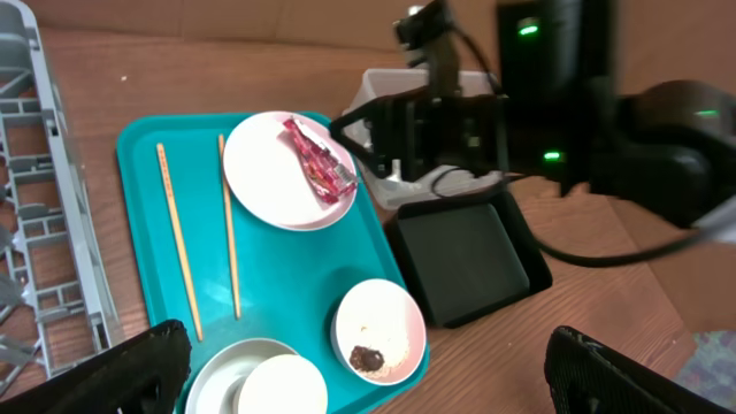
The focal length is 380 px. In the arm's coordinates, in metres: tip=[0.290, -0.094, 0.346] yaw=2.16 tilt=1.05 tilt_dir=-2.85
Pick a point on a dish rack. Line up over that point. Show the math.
Dish rack: at (50, 224)
Spot straight below the gripper: (207, 396)
Gap right in the image ≈ -0.175 m
Gap up in the image ≈ 0.146 m
Image right, in the arm's axes = (cos(yaw), sin(yaw)) = (cos(2.16), sin(2.16)) = (-0.556, 0.831)
Image up, in the arm's axes = (-sin(yaw), cos(yaw)) = (-0.831, -0.556)
Move = gap right × image right + gap up × image up = -0.175 × (-0.556, 0.831) + 0.146 × (-0.831, -0.556) = (-0.024, -0.227) m
Goal = tip + move = (0.290, -0.094) + (-0.024, -0.227) = (0.266, -0.321) m
Length of the move = √((-0.024)² + (-0.227)²) = 0.228 m
Lined up already (within 0.02 m)? 0.228 ≥ 0.02, so no
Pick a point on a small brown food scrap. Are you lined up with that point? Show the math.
Small brown food scrap: at (366, 358)
Spot straight below the gripper: (207, 396)
Gap right in the image ≈ 0.168 m
Gap up in the image ≈ 0.046 m
Image right, in the arm's axes = (cos(yaw), sin(yaw)) = (cos(2.16), sin(2.16)) = (-0.556, 0.831)
Image up, in the arm's axes = (-sin(yaw), cos(yaw)) = (-0.831, -0.556)
Move = gap right × image right + gap up × image up = 0.168 × (-0.556, 0.831) + 0.046 × (-0.831, -0.556) = (-0.132, 0.114) m
Goal = tip + move = (0.290, -0.094) + (-0.132, 0.114) = (0.158, 0.020) m
Length of the move = √((-0.132)² + 0.114²) = 0.174 m
Lined up (within 0.02 m)? 0.174 ≥ 0.02, so no
